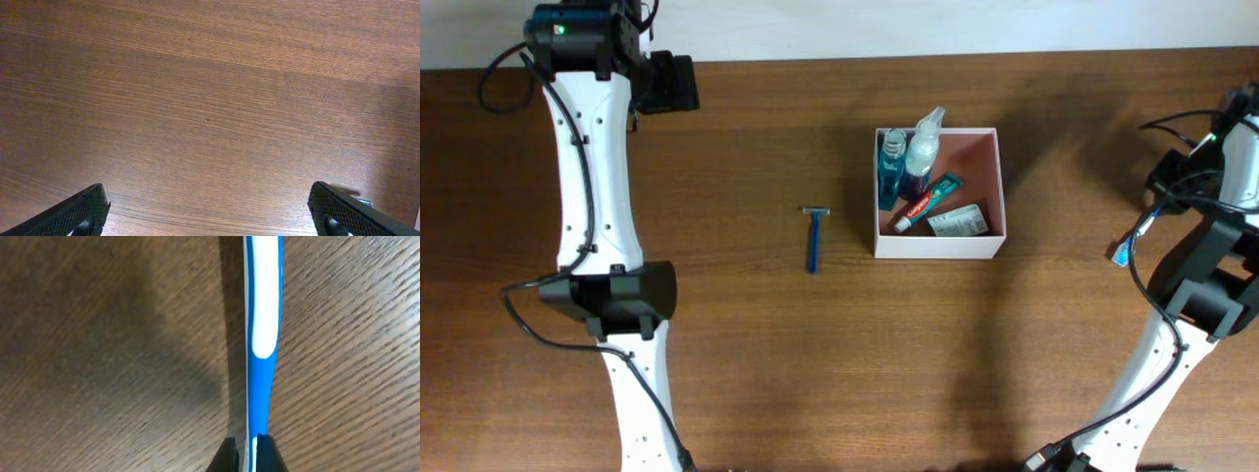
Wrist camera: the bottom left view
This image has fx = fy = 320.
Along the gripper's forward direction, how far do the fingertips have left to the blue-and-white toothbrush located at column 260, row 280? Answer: Approximately 0.014 m.
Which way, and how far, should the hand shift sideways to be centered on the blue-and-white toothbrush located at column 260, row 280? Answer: Estimate: 0.006 m to the right.
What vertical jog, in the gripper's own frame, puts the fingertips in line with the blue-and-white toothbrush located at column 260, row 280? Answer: Move 0.049 m up.
